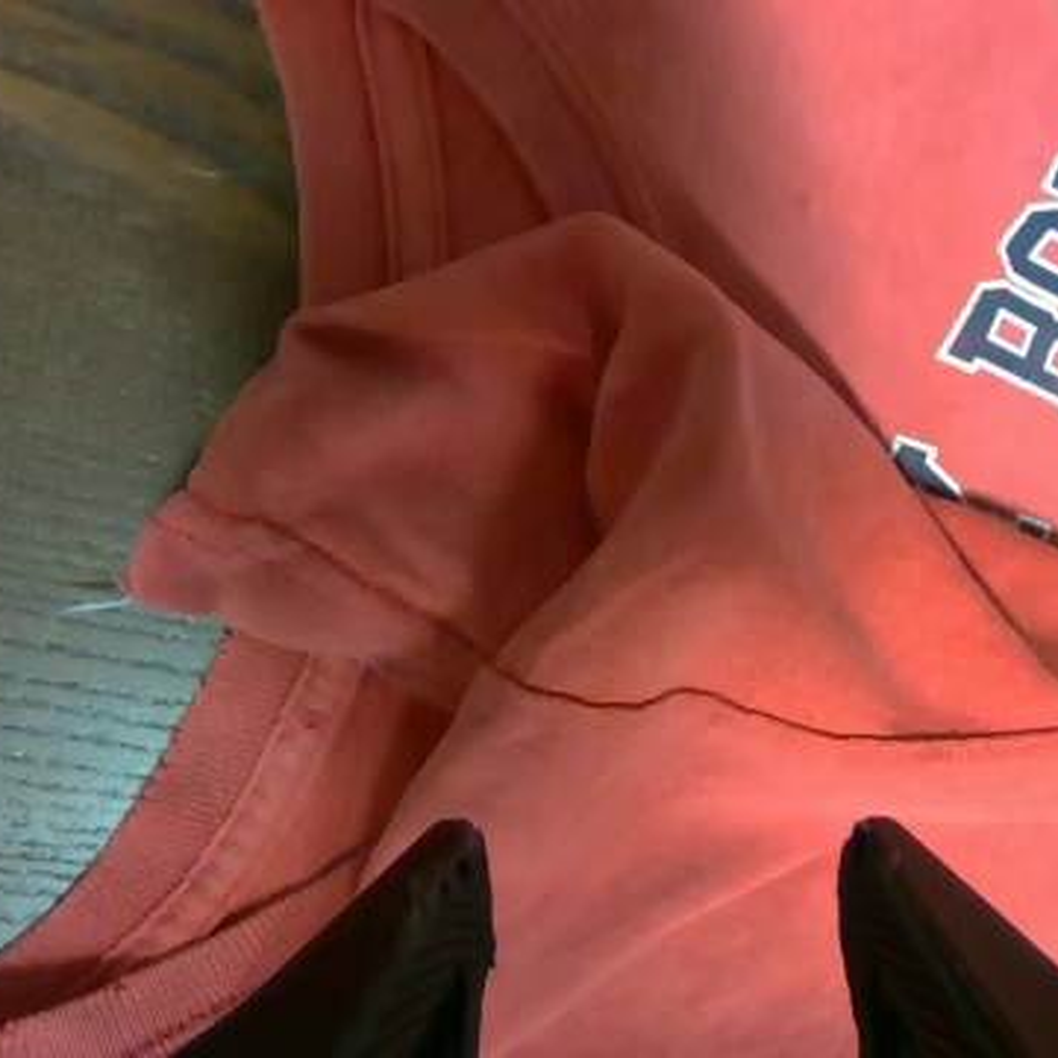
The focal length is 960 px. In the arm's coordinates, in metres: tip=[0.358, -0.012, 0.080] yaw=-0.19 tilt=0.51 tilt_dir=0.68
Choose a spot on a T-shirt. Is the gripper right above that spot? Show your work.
T-shirt: pixel (633, 636)
Going straight down, the gripper lands at: (533, 714)
Error right in the picture ≈ 0.015 m
Error up in the picture ≈ 0.012 m
Picture right, in the arm's axes = (cos(yaw), sin(yaw)) = (cos(-0.19), sin(-0.19)) = (0.982, -0.189)
Picture up, in the arm's axes = (-sin(yaw), cos(yaw)) = (0.189, 0.982)
Move = error right · picture right + error up · picture up = 0.015 · (0.982, -0.189) + 0.012 · (0.189, 0.982) = (0.017, 0.009) m
New position = tip + move = (0.358, -0.012) + (0.017, 0.009) = (0.375, -0.003) m
Length of the move = √(0.017² + 0.009²) = 0.019 m
Lined up (within 0.02 m)? 0.019 < 0.02, so yes
